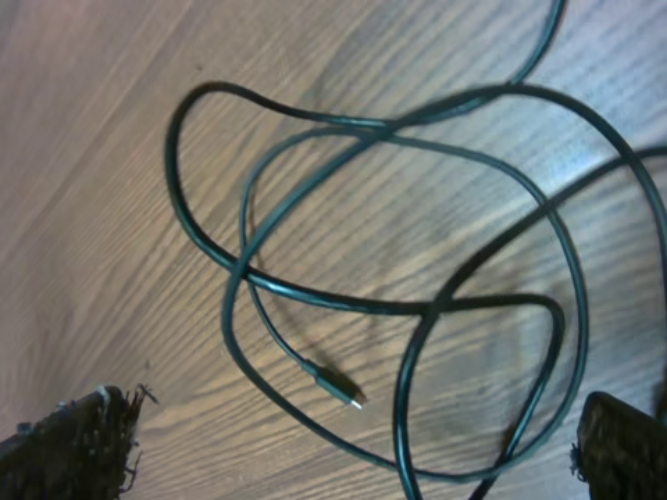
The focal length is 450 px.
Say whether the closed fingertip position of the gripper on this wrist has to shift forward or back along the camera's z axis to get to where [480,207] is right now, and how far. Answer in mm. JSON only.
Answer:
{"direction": "forward", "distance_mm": 116}

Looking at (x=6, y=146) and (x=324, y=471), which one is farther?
(x=6, y=146)

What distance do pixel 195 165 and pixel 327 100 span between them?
0.111 meters

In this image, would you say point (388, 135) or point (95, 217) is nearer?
point (388, 135)

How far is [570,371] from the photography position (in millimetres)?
196

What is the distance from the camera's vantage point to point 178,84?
310 millimetres

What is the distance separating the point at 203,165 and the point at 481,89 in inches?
7.28

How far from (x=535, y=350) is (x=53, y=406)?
0.440 meters

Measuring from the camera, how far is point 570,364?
0.643 feet

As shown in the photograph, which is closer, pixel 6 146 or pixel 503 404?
pixel 503 404

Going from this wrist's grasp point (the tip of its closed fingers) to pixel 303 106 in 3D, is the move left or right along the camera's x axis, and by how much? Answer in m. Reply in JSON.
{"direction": "left", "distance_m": 0.023}

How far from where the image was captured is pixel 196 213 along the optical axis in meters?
0.313

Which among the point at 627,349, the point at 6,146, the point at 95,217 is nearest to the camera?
the point at 627,349

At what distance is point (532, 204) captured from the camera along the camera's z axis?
7.79 inches

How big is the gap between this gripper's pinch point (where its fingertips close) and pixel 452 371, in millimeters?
145

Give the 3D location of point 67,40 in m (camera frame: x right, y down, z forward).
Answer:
(-0.212, -0.168, 0.372)

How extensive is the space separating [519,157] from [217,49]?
20.0 cm

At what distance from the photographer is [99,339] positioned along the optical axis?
38.9cm

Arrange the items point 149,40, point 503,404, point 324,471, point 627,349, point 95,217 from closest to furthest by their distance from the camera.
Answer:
point 627,349 < point 503,404 < point 324,471 < point 149,40 < point 95,217

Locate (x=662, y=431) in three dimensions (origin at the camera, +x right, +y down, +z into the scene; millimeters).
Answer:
(54, 30, 70)

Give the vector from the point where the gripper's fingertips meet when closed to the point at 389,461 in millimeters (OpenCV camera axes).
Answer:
(26, 84, 155)

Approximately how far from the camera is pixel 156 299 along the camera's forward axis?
0.344 m

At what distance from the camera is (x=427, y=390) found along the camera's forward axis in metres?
0.235

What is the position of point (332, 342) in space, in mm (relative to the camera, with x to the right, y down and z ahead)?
(0, 54, 263)

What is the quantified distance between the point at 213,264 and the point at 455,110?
18.5cm

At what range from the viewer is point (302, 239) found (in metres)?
0.268

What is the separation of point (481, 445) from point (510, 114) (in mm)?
162
